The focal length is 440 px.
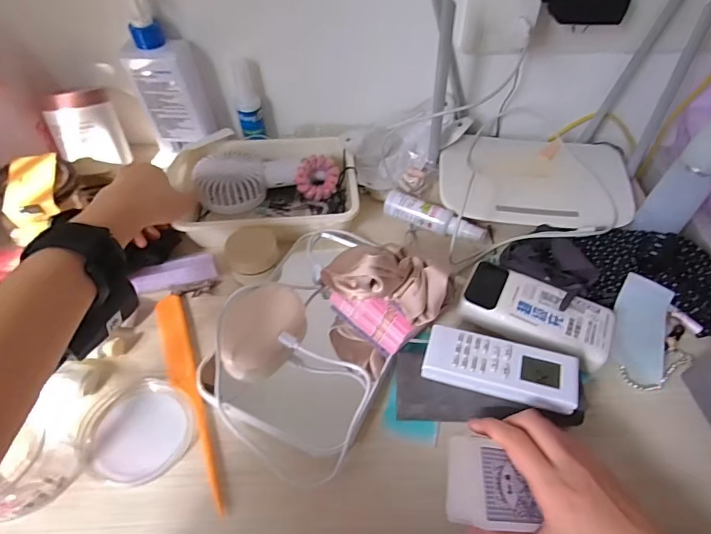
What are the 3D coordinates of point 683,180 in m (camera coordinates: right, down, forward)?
(0.338, -0.088, 0.437)

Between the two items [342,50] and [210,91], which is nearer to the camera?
[210,91]

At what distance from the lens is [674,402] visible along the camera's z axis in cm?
38.9

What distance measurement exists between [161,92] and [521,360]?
47.0cm

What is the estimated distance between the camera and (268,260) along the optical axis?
1.481 feet

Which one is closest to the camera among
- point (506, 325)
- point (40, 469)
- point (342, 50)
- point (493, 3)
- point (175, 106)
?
point (40, 469)

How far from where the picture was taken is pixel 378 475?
372 millimetres

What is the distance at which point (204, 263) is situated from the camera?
1.515ft

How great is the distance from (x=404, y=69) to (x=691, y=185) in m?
0.404

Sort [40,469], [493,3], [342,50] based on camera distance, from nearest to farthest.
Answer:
1. [40,469]
2. [493,3]
3. [342,50]

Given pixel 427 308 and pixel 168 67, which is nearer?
pixel 427 308

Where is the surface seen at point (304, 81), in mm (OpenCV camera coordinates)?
(-73, -266, 664)

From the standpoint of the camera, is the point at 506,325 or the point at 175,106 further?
the point at 175,106

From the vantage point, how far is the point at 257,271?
1.472 ft

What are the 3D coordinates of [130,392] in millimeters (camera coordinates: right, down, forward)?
(-197, 112, 390)

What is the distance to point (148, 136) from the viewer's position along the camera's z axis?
0.583m

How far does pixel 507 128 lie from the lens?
0.595 m

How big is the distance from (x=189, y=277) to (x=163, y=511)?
0.217m

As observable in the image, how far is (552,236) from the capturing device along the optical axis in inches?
18.93

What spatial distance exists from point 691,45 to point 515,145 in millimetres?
198

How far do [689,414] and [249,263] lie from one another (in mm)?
446

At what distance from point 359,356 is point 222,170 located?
0.832 ft

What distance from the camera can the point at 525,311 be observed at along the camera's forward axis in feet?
1.317
